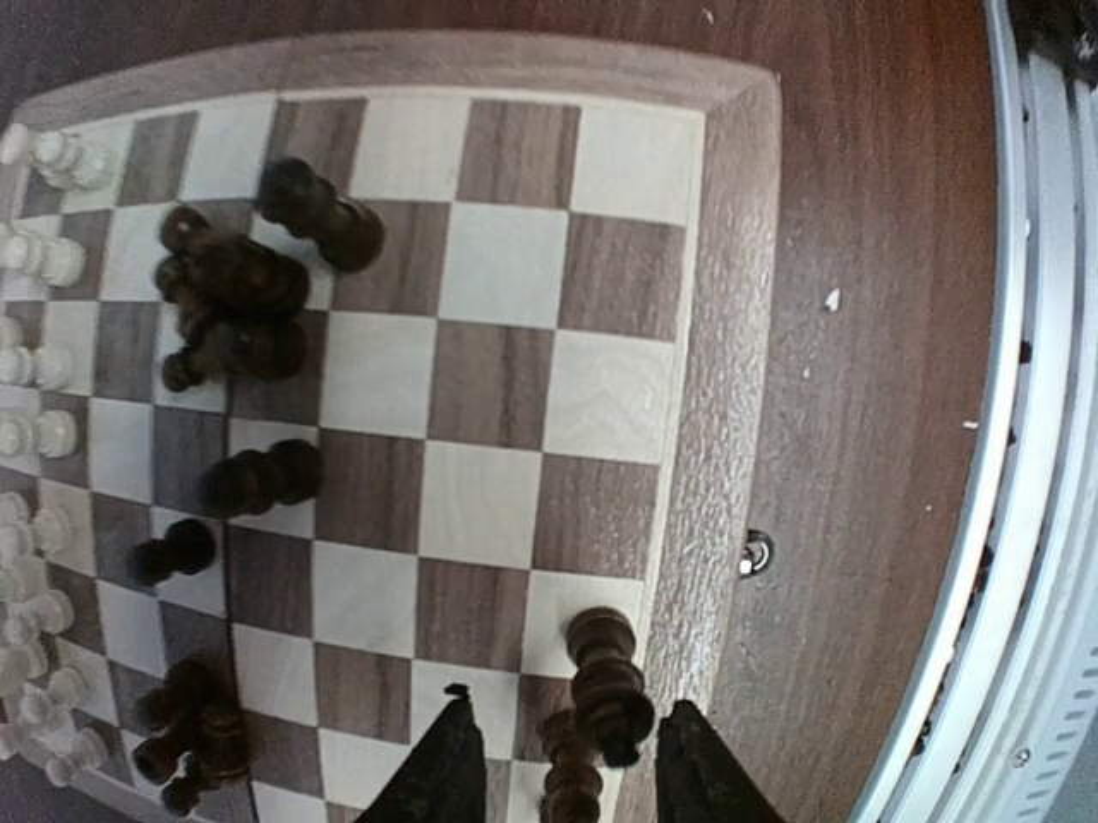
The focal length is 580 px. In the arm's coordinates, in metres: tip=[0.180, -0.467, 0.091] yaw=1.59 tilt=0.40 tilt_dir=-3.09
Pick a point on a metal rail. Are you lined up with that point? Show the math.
Metal rail: pixel (1030, 516)
Where the gripper would land: (571, 700)
Offset right in the picture ≈ 0.172 m
Offset up in the picture ≈ 0.017 m
Picture right, in the arm's axes = (cos(yaw), sin(yaw)) = (cos(1.59), sin(1.59)) = (-0.019, 1.000)
Picture up, in the arm's axes = (-sin(yaw), cos(yaw)) = (-1.000, -0.019)
Move = offset right × picture right + offset up × picture up = 0.172 × (-0.019, 1.000) + 0.017 × (-1.000, -0.019) = (-0.020, 0.172) m
Goal = tip + move = (0.180, -0.467) + (-0.020, 0.172) = (0.160, -0.295) m
Length of the move = √((-0.020)² + 0.172²) = 0.173 m
Lined up (within 0.02 m)? 0.173 ≥ 0.02, so no
